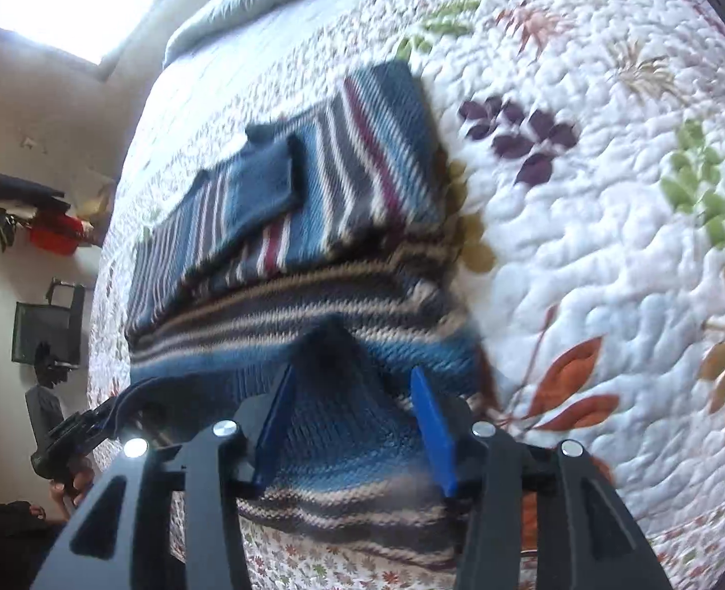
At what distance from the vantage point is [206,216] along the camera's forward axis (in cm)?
31.0

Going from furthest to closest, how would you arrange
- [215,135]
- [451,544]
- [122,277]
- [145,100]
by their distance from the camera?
1. [145,100]
2. [122,277]
3. [215,135]
4. [451,544]

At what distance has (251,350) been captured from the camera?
0.244 metres

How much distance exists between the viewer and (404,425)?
15.0 centimetres

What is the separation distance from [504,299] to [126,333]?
0.522 meters

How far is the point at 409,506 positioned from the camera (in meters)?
0.129

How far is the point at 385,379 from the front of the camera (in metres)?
0.172

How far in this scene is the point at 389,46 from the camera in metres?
0.253

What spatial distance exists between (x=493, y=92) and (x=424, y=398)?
214 millimetres

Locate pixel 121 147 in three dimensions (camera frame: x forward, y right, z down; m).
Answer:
(1.709, -1.920, -1.188)

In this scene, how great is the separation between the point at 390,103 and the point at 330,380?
19.3 cm

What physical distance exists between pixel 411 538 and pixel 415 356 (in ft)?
0.332

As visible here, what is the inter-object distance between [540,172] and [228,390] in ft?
0.926

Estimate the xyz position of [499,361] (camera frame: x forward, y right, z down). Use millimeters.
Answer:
(151, 73, 35)

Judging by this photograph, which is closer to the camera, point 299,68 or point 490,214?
point 490,214

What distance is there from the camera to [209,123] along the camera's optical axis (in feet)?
1.612

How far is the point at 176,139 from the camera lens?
0.603 m

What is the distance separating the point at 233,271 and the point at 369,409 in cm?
17.0

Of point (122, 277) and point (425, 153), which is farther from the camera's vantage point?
point (122, 277)

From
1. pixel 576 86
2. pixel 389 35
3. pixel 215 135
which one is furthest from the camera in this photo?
pixel 215 135

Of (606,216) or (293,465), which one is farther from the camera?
(293,465)

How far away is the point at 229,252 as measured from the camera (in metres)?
0.262

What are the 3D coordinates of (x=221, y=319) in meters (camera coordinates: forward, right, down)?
(0.277, -0.136, 0.023)
